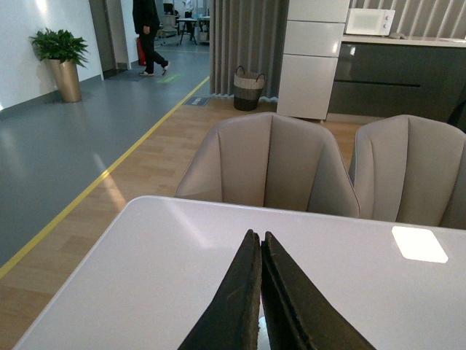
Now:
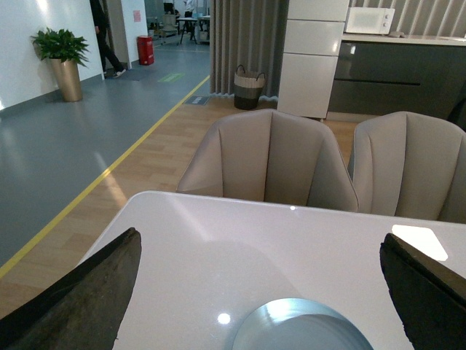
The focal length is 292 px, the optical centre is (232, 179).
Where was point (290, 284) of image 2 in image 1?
hidden
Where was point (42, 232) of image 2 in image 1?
[40, 235]
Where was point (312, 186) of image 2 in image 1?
[312, 190]
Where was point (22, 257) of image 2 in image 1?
[19, 260]
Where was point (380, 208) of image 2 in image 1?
[381, 213]
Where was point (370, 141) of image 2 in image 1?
[371, 145]
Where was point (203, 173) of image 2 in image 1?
[202, 178]
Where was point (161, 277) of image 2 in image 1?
[158, 286]
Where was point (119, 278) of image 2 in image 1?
on the gripper
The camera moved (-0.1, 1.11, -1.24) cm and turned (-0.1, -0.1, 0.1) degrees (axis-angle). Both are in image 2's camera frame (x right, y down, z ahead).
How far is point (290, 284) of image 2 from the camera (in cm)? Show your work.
Same point in image 1: hidden, so can't triangulate
Estimated depth ≈ 52.5 cm
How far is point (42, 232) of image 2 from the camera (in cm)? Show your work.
Same point in image 1: (40, 235)
Lens distortion: small
Without the rotation = (40, 235) rotated by (0.1, 0.1, -0.1) degrees = (41, 235)
Parallax in y = 235 - 232 = 3 px, too small to triangulate
Estimated depth ≈ 163.7 cm
